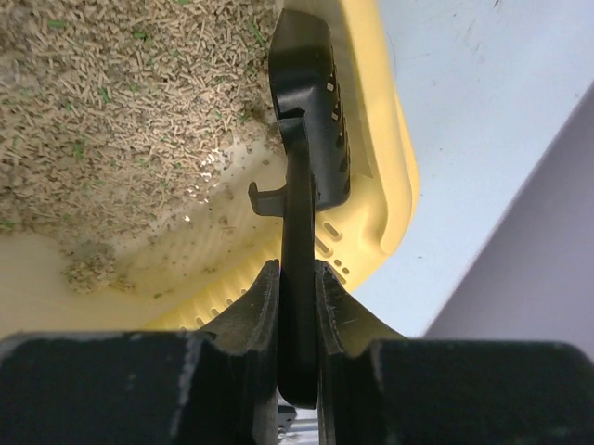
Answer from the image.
1. Tell me which of the litter box at pixel <395, 167> and the surface at <560, 170> sits nearer to the lens.
I'd say the litter box at pixel <395, 167>.
2. Depth-wise, the black scoop at pixel <311, 120> or the surface at <216, 300>: which comes first?
The closer one is the black scoop at pixel <311, 120>.
3. nearer the camera? the surface at <511, 225> or the surface at <190, 59>
I'd say the surface at <190, 59>.
4. From the camera, how far is the surface at <154, 244>? [cm]
29.7 centimeters.
5. Distance of the black scoop at pixel <311, 120> relative to the surface at <511, 225>? [cm]
The distance is about 38.4 centimeters.
6. If I'm looking through this camera, how far away is the surface at <206, 39>? [cm]
Depth: 22.2 centimeters.
7. How far does the litter box at pixel <395, 167> sit from the surface at <560, 170>? [cm]
About 32.3 centimeters.
8. Please report the distance between the lens and the surface at <458, 124>. [cm]
I'd say 35.0 centimeters.
